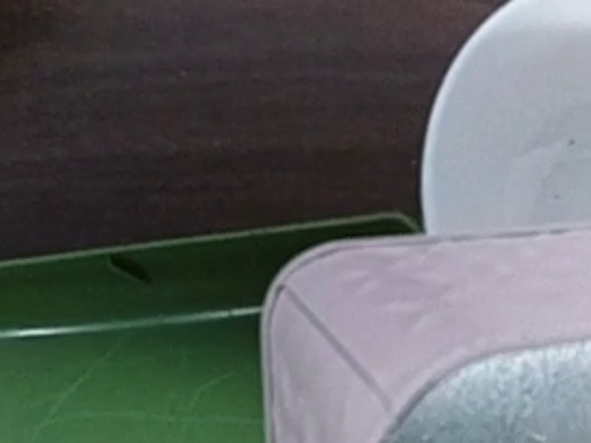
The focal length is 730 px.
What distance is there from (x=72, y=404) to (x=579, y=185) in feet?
0.566

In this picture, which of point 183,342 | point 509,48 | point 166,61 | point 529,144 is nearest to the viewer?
point 509,48

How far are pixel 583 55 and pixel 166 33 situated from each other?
142 mm

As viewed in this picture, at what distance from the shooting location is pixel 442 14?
24.1 cm

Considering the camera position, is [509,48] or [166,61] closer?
[509,48]

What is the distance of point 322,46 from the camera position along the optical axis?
0.243 metres

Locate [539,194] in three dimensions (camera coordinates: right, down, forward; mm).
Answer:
(73, -8, 211)

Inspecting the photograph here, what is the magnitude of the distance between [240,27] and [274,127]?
40mm

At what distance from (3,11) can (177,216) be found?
0.372 feet

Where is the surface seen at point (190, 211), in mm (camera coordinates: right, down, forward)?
(-34, -3, 235)

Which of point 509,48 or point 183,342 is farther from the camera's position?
point 183,342

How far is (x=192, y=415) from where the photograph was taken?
217 millimetres

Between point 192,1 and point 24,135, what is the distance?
3.03 inches

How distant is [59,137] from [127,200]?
36 mm

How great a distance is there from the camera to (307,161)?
235 millimetres

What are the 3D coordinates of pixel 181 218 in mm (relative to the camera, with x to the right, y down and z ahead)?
(-37, -1, 235)

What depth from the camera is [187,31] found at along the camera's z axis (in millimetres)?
250

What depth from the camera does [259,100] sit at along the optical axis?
0.791 ft

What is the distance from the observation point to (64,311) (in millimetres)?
224

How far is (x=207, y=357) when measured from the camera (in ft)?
0.725

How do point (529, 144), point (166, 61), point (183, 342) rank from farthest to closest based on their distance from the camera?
point (166, 61)
point (183, 342)
point (529, 144)

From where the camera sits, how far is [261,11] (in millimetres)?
249

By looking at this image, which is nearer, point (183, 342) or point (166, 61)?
point (183, 342)
